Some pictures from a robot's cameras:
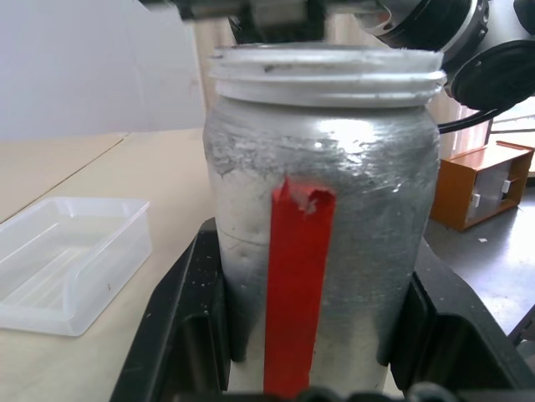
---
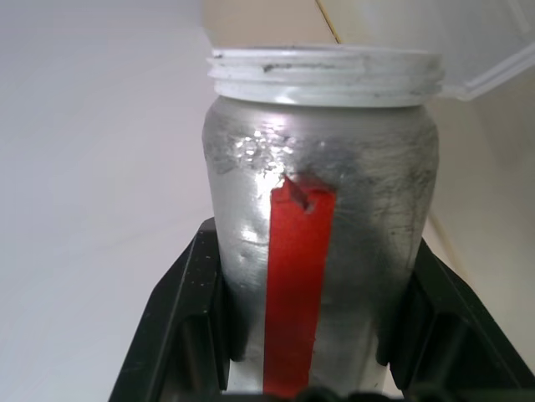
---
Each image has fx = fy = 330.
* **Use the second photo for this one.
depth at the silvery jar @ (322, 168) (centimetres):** 5.3
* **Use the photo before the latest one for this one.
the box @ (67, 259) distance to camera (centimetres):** 28.0
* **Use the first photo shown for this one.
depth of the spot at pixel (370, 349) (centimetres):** 6.8
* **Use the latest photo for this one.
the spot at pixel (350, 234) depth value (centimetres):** 5.5
